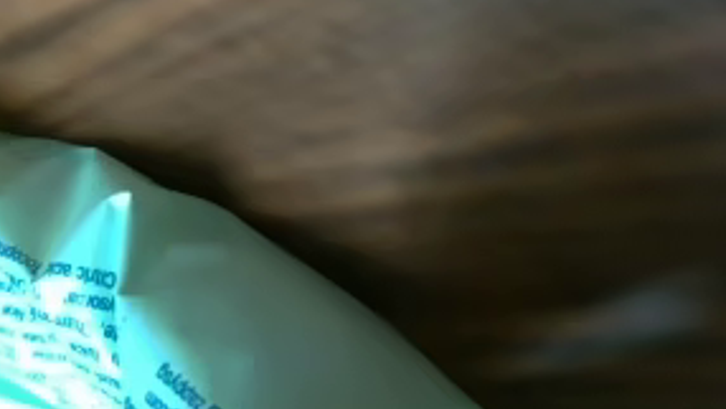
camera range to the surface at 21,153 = 9.3 cm
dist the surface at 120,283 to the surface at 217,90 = 2.2 cm
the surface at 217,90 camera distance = 8.3 cm
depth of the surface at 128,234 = 7.8 cm
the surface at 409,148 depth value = 7.6 cm
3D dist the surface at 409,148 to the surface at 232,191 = 2.3 cm
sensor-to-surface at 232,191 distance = 8.9 cm
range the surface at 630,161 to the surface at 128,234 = 4.5 cm
